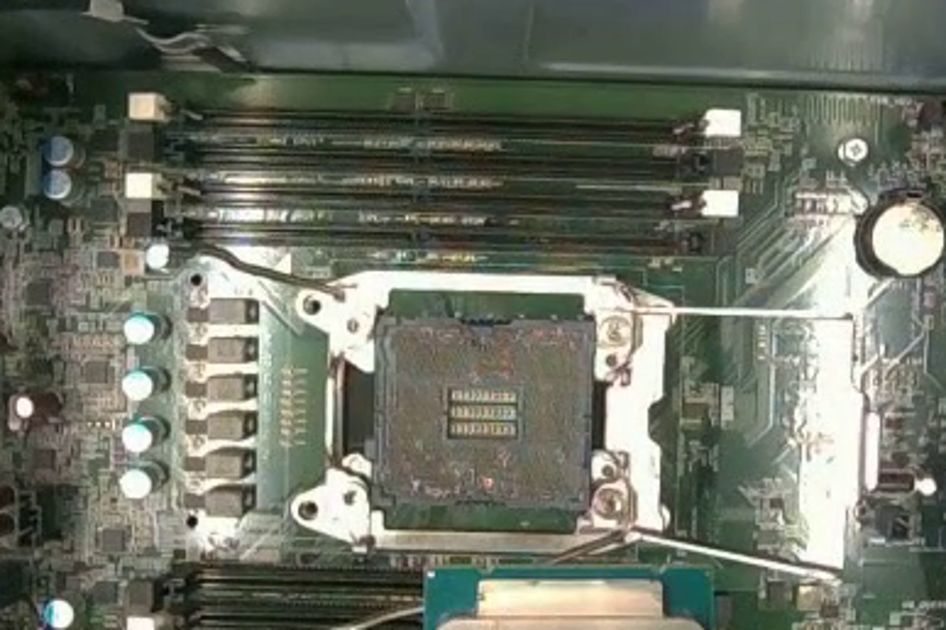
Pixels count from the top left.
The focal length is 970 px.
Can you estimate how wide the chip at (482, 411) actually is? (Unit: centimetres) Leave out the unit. 5.9
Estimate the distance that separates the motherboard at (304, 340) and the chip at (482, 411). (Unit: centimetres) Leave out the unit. 5.3
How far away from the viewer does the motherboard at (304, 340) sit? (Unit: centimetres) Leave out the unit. 26.6
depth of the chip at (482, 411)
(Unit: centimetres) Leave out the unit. 26.4
